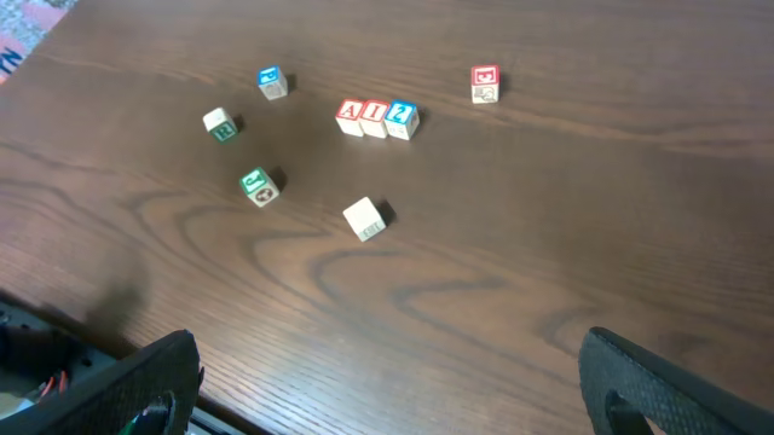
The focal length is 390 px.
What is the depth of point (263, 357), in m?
0.398
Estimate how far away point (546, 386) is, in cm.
32.7
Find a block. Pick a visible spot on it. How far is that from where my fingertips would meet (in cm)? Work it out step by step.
Where the fingertips would meet: at (382, 359), depth ≈ 9.5 cm
Block: at (360, 215), depth ≈ 40.9 cm
Forward = object depth - fingertip depth = 40.9 - 9.5 = 31.4 cm
Right of the fingertips ≈ -2.3 cm
Down from the fingertips ≈ -3.5 cm
Total distance = √(forward² + right² + down²) = √(31.4² + (-2.3)² + (-3.5)²) = 31.7 cm
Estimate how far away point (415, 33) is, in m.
0.547
